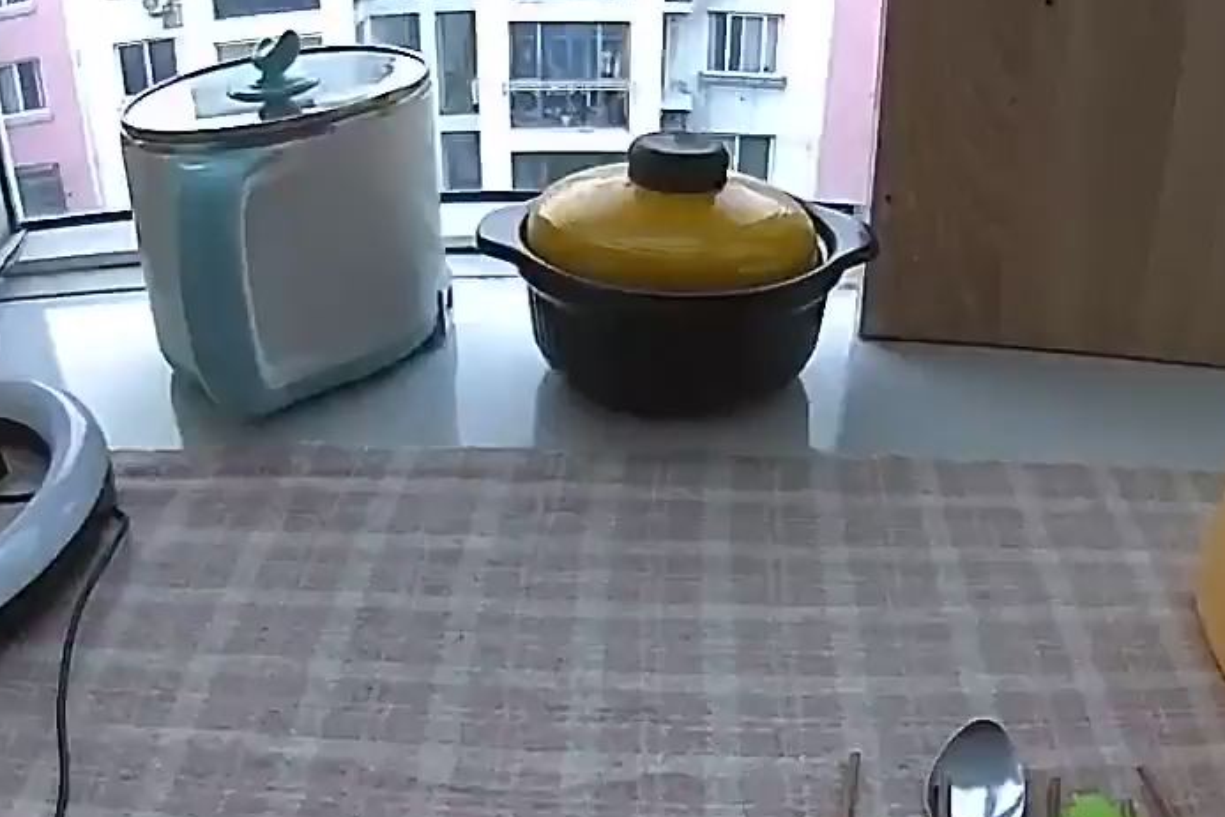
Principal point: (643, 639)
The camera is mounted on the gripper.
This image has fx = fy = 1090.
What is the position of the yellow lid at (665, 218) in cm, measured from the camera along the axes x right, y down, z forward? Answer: (0.5, -16.7, 49.7)
